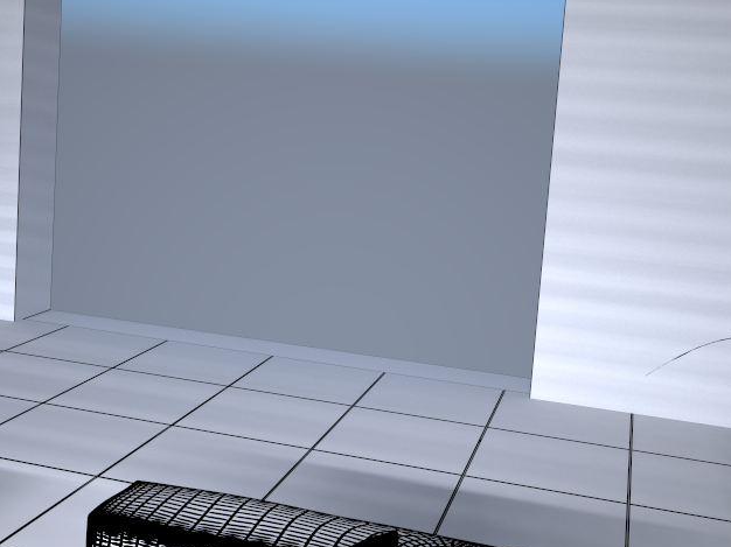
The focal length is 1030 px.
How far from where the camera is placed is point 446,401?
4.85 meters

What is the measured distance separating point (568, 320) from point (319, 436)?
138 centimetres

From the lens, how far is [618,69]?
465cm

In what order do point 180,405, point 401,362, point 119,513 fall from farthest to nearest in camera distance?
point 401,362 > point 180,405 > point 119,513

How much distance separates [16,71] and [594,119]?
10.0ft

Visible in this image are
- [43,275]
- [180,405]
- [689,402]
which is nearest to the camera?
[180,405]

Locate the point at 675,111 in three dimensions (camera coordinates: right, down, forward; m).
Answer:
(1.39, -0.73, 4.62)

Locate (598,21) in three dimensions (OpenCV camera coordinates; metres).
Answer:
(1.06, -1.15, 4.64)

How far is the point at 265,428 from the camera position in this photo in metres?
4.30

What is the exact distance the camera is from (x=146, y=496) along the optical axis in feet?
7.22

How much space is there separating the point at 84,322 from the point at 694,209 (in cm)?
332

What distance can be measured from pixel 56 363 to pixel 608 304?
8.68 feet

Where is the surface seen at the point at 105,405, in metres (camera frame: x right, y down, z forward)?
(-1.11, 0.56, 4.44)

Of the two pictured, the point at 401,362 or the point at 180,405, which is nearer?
the point at 180,405

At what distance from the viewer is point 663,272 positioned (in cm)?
475

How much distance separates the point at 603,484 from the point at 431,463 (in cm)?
65

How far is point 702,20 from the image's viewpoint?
4529 millimetres

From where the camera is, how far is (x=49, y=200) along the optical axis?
5.87 metres

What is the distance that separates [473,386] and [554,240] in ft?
2.75

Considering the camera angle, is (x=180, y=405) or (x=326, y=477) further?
(x=180, y=405)

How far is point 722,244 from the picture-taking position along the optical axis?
4.67 metres

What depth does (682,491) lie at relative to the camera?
3.98 metres

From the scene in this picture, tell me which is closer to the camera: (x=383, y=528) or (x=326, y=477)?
(x=383, y=528)
